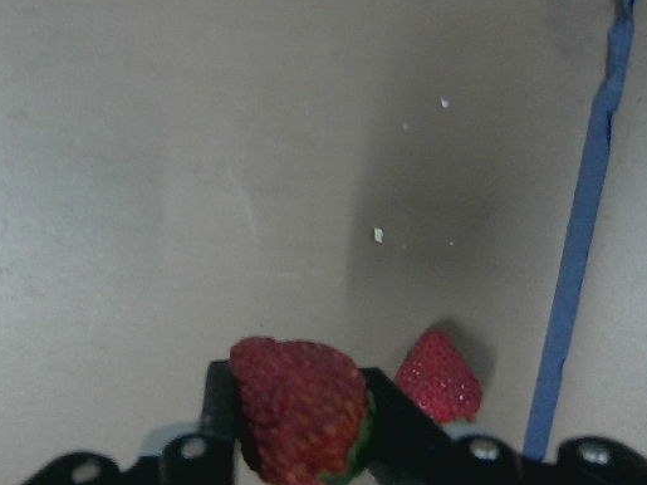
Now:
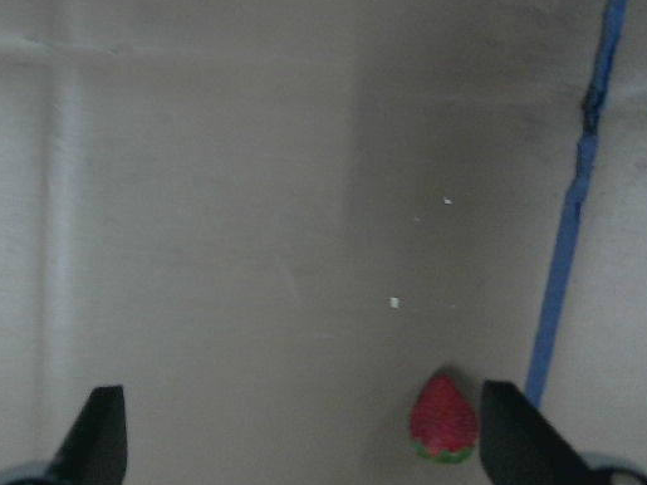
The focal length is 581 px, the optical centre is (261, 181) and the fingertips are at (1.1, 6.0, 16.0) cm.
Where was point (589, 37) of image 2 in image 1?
out of view
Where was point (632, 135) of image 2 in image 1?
out of view
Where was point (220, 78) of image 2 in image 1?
out of view
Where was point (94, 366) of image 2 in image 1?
[2, 304]
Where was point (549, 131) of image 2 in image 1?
[573, 14]
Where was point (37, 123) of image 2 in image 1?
out of view
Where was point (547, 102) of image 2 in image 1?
out of view
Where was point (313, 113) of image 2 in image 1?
out of view
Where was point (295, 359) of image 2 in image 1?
[254, 306]
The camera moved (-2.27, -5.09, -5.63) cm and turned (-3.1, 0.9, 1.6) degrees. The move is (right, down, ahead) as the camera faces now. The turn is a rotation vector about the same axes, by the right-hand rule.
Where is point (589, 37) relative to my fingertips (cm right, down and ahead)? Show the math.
Same point in image 1: out of view, so can't triangulate
Depth ≈ 25.5 cm
Right of the camera = (x - centre x) · depth / focal length = (589 - 261) · 25.5 / 581 = 14.4 cm
Down from the camera = (y - centre y) · depth / focal length = (37 - 181) · 25.5 / 581 = -6.3 cm
Offset = (right, down, depth) - fingertips = (14.4, -6.3, 25.5) - (1.1, 6.0, 16.0) = (13.3, -12.3, 9.5) cm
Between the fingers? no
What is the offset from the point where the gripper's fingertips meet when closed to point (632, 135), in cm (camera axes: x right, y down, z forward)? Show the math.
Same point in image 1: out of view, so can't triangulate
Depth ≈ 26.4 cm
Right of the camera = (x - centre x) · depth / focal length = (632 - 261) · 26.4 / 581 = 16.9 cm
Down from the camera = (y - centre y) · depth / focal length = (135 - 181) · 26.4 / 581 = -2.1 cm
Offset = (right, down, depth) - fingertips = (16.9, -2.1, 26.4) - (1.1, 6.0, 16.0) = (15.8, -8.1, 10.4) cm
Between the fingers? no
